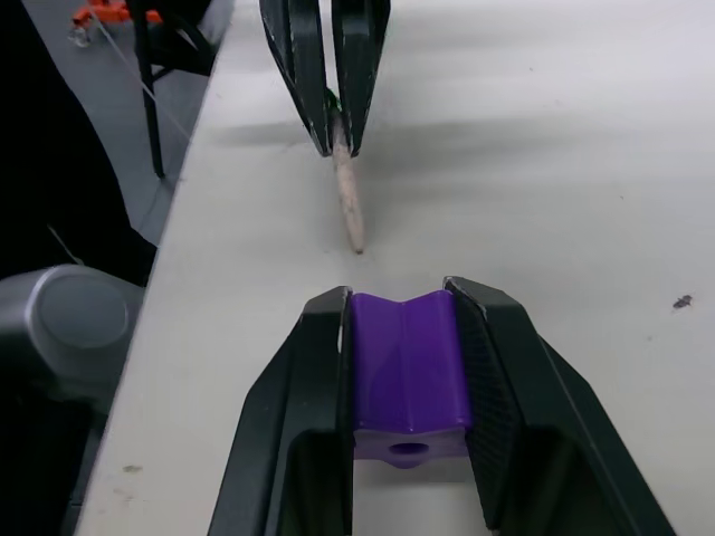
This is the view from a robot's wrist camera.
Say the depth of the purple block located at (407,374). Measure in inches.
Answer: 3.2 inches.
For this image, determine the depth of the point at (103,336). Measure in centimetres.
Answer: 30.0 centimetres.
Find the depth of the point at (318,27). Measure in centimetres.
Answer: 12.1 centimetres.
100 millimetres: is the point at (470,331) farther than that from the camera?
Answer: No.
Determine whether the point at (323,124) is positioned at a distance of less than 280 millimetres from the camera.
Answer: Yes.
